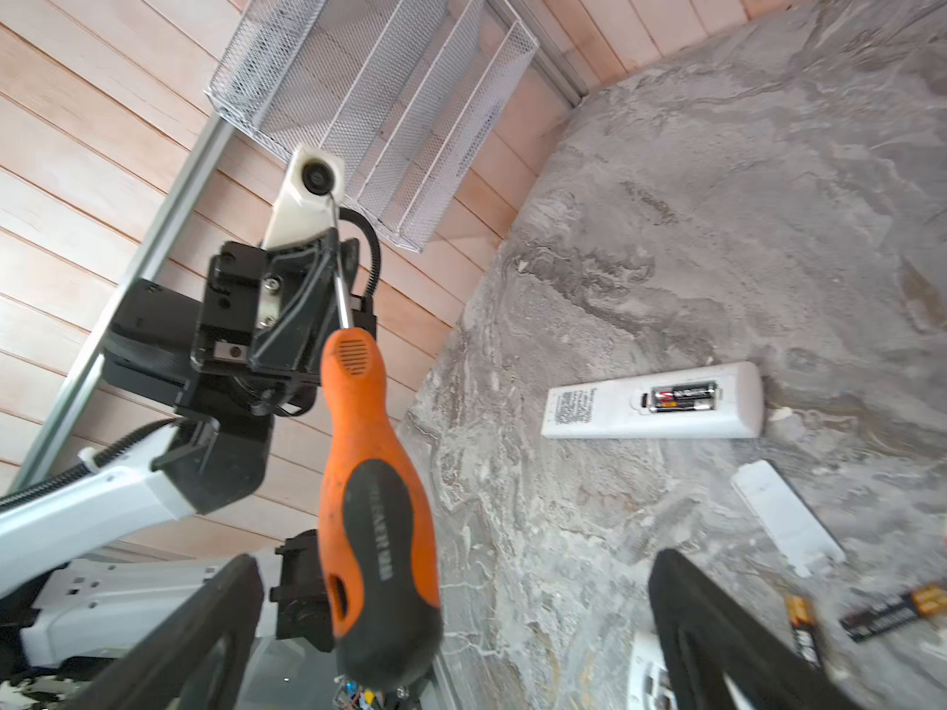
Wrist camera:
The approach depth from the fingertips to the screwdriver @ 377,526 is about 9 mm.
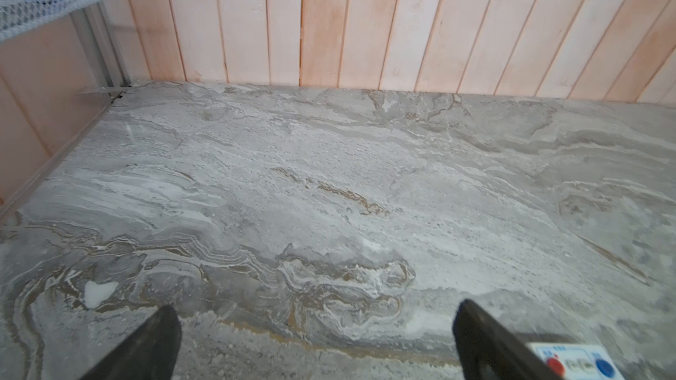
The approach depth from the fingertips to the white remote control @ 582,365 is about 34 mm.
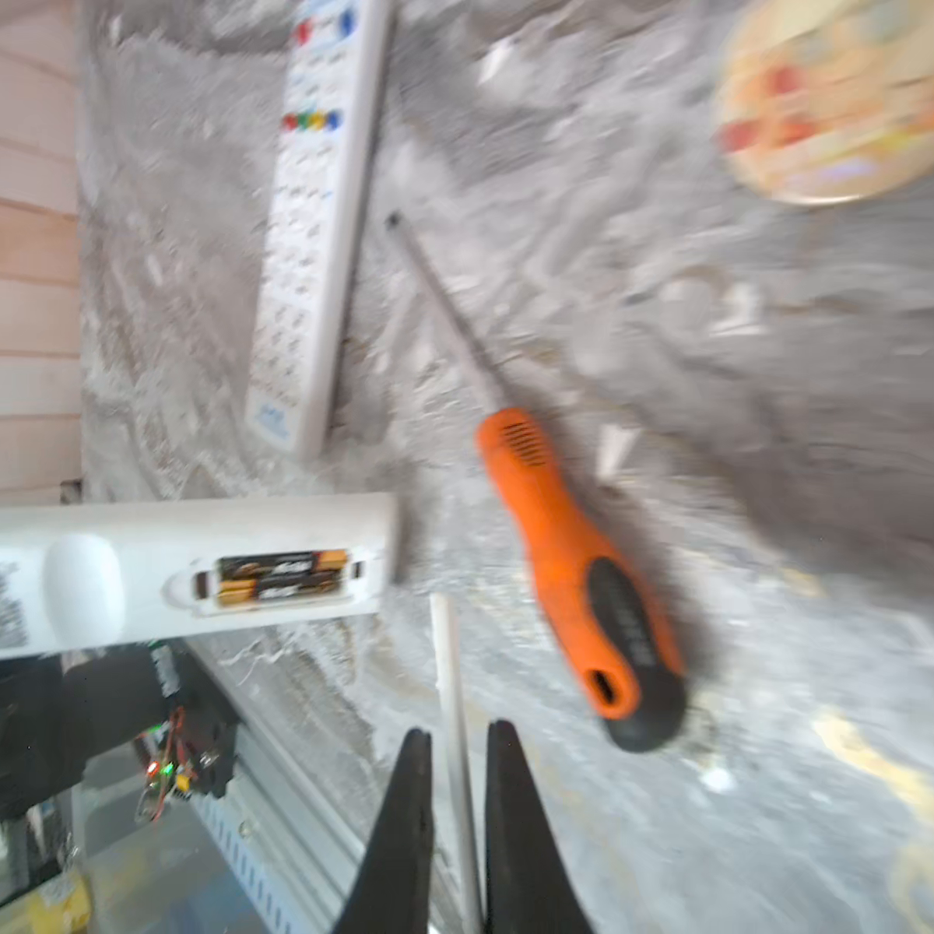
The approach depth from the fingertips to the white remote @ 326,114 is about 185 mm.
